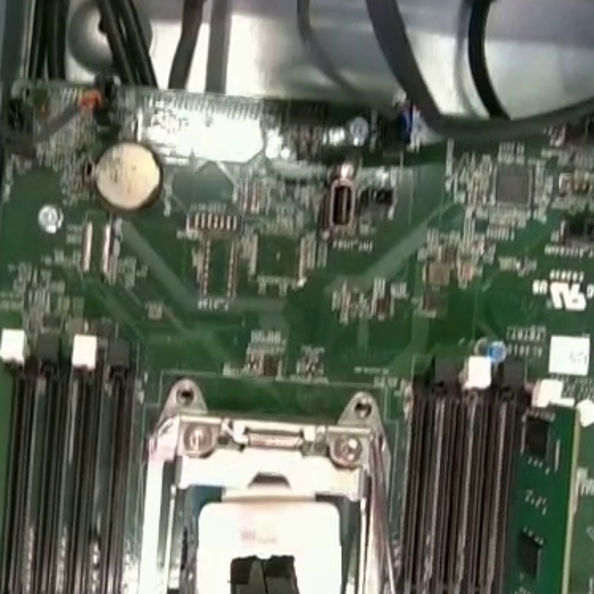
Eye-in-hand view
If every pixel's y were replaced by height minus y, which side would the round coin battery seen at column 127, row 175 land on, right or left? Left
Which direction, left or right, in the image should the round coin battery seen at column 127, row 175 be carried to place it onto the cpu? Right
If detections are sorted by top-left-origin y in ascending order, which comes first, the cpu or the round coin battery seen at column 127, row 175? The round coin battery
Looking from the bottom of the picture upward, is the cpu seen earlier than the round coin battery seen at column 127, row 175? Yes
